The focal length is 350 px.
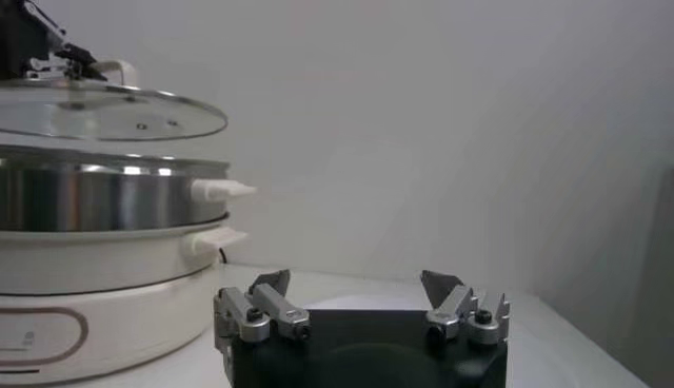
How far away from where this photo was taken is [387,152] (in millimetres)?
712

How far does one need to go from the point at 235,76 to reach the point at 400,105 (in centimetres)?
35.7

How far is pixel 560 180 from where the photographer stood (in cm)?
67.9

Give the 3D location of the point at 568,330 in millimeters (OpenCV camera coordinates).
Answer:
(356, 211, 536)

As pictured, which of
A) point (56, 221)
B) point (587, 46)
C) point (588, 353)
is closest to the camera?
point (56, 221)

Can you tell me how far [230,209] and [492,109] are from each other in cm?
58.6

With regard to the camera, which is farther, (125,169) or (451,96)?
(451,96)

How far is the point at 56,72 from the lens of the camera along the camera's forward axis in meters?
0.363

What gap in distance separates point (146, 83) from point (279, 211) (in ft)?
1.348

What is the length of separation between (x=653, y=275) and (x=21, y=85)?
3.337ft

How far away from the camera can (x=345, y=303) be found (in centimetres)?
58.5

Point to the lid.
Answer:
(100,111)

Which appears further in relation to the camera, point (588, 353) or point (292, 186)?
point (292, 186)

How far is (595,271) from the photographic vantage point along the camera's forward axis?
687mm

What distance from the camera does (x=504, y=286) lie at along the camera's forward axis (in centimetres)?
70.8

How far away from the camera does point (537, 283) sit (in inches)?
27.59

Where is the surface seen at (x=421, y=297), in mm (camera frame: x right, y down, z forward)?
(149, 188, 635)

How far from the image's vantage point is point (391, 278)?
0.732m
